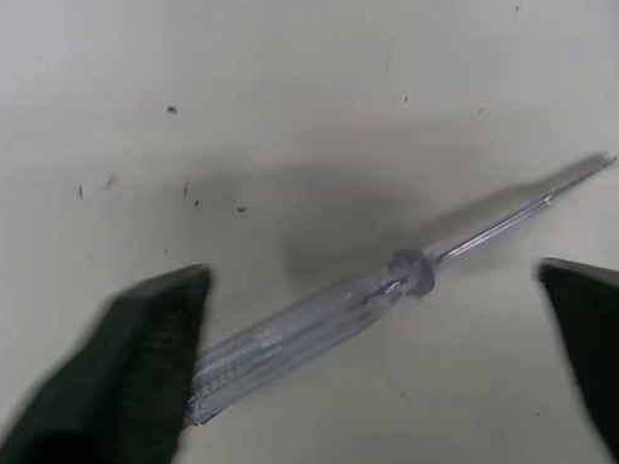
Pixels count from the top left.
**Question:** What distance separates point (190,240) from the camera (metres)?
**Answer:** approx. 0.126 m

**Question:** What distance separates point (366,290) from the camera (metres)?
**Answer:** approx. 0.124 m

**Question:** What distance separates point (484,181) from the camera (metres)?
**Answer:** approx. 0.131 m

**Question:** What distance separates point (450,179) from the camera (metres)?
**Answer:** approx. 0.131 m

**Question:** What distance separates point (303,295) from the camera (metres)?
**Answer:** approx. 0.125 m

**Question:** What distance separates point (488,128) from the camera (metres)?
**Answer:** approx. 0.133 m

